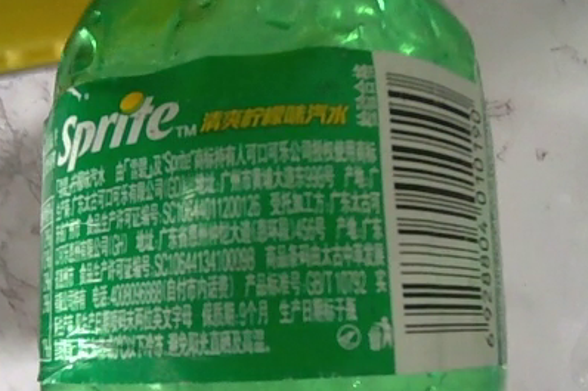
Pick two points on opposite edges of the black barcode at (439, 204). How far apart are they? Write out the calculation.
Actual size ≈ 2.9 cm
Endpoints: (430, 81), (449, 333)
Apparent size = sqrt((449 - 430)^2 + (333 - 81)^2) = 253 px
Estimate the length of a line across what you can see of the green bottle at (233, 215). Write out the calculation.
Actual size ≈ 5.6 cm
Endpoints: (43, 215), (494, 215)
Apparent size = 494 - 43 = 451 px
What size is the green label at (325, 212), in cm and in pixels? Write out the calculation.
Actual size ≈ 5.4 cm
Endpoints: (44, 225), (488, 205)
Apparent size = sqrt((488 - 44)^2 + (225 - 205)^2) = 444 px
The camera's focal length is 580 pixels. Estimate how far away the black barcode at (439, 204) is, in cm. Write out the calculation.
Depth = focal length * actual size / apparent size = 580 * 2.9 / 253 = 6.6 cm
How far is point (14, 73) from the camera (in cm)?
12.1
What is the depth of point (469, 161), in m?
0.07
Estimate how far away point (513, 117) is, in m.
0.24
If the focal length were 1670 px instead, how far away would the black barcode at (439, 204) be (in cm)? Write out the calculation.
Depth = focal length * actual size / apparent size = 1670 * 2.9 / 253 = 19.1 cm
